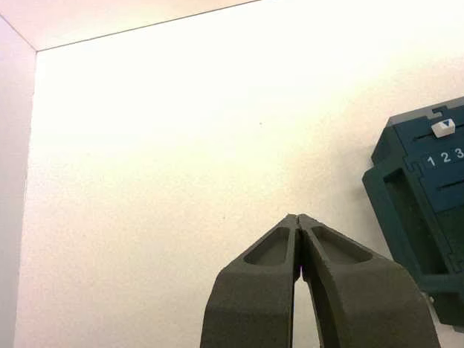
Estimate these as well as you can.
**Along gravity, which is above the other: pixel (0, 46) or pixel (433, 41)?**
pixel (0, 46)

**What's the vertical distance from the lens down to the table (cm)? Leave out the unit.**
39.0

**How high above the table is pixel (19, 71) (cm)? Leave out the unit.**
3.4

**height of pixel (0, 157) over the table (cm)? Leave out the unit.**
4.7

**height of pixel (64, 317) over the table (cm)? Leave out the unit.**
0.0

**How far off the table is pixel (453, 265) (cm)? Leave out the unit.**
8.8

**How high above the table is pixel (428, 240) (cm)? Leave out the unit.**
7.5

